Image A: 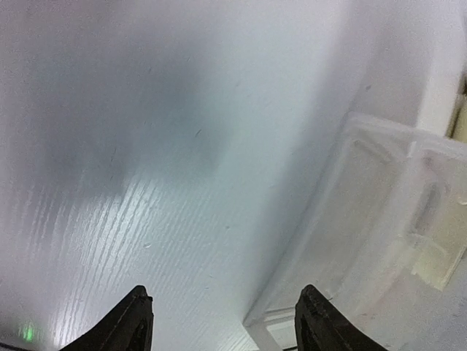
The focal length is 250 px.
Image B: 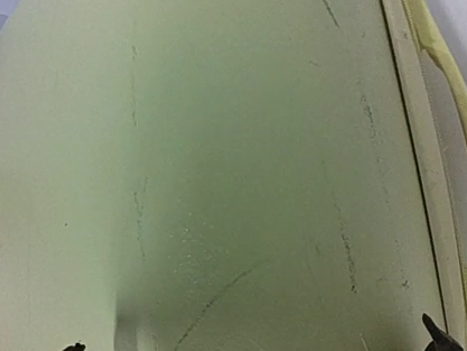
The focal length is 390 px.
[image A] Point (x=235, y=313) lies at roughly twenty-one centimetres from the camera.
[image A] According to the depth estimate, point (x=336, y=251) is twenty-five centimetres from the camera.
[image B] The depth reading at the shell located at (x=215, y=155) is nine centimetres.
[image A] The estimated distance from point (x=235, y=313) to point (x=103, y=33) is twenty-four centimetres.
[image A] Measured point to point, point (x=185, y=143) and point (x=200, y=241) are seven centimetres apart.
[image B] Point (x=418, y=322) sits eight centimetres from the camera.
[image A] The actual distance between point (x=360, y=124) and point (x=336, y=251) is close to fourteen centimetres.
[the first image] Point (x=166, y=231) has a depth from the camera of fifteen centimetres.
